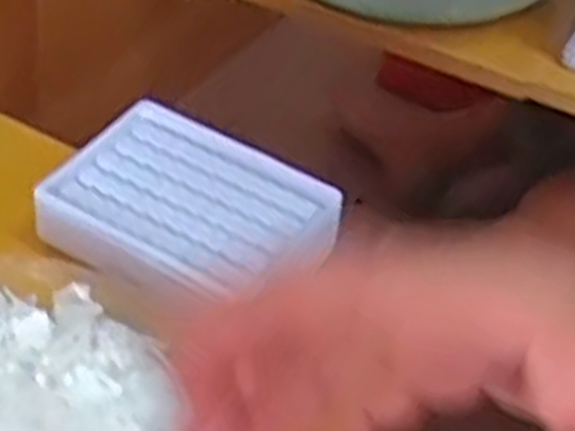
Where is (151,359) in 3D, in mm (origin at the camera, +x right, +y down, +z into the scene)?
(-59, 63, 485)

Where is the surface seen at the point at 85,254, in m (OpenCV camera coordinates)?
(-0.104, 0.020, 0.570)

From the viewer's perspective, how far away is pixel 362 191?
141.1 cm

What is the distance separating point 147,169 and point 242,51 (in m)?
0.85

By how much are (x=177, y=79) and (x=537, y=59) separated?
68.6cm

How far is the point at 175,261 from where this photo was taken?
0.55 metres

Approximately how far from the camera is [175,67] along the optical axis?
1.40 m

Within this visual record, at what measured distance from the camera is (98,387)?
46.8cm

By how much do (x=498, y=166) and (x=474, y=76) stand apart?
1.063 feet

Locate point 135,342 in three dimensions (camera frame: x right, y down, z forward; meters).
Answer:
(-0.067, 0.056, 0.490)

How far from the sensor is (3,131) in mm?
661

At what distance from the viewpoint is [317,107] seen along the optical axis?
4.812 ft

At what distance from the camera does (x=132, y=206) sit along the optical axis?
57.0 centimetres

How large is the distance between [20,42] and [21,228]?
0.67 metres

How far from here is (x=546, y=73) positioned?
0.78 metres

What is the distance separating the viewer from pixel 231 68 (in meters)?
1.44
